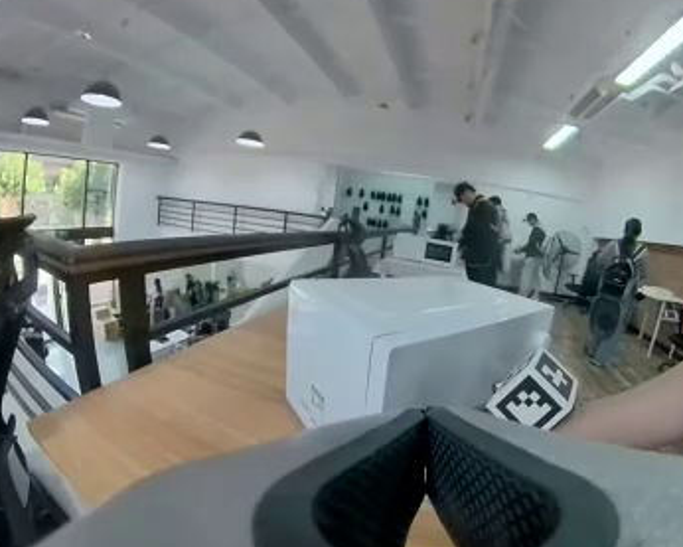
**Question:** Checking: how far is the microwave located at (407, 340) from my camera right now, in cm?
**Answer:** About 33.6 centimeters.

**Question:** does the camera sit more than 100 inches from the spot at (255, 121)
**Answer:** Yep

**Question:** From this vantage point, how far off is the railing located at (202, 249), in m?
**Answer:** It's about 0.991 meters away.

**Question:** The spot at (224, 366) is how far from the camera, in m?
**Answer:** About 0.751 meters from the camera.

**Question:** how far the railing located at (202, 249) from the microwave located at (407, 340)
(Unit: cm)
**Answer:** It's about 85.6 centimeters.

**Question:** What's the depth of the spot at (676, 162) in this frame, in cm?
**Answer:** Estimated at 223.6 centimeters.

